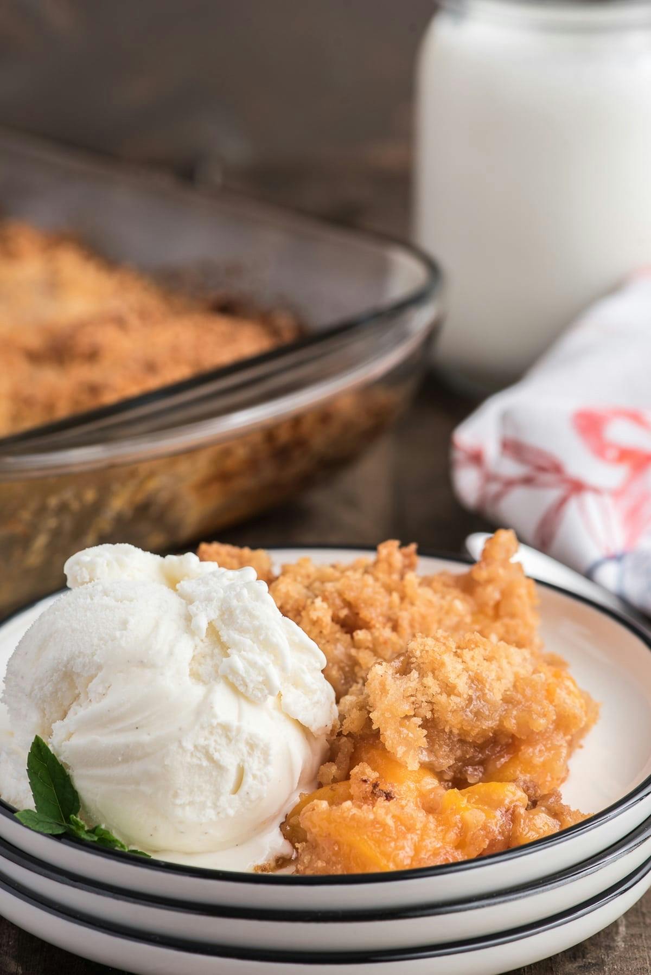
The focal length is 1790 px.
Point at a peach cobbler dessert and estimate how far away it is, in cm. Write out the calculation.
Position in the image: (427, 709)
Edges: (378, 548), (474, 855)
Apparent size = √((474 - 378)² + (855 - 548)²) = 322 px
Physical size ≈ 7.3 cm
Distance = focal length × physical size / apparent size = 1790 × 7.3 / 322 = 40.6 cm
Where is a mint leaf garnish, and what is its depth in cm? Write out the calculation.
Position in the image: (59, 802)
Edges: (27, 756), (145, 856)
Apparent size = √((145 - 27)² + (856 - 756)²) = 155 px
Physical size ≈ 3.3 cm
Distance = focal length × physical size / apparent size = 1790 × 3.3 / 155 = 38.1 cm
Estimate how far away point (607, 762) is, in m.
0.420
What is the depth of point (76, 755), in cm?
38.5
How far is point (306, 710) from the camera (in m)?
0.401
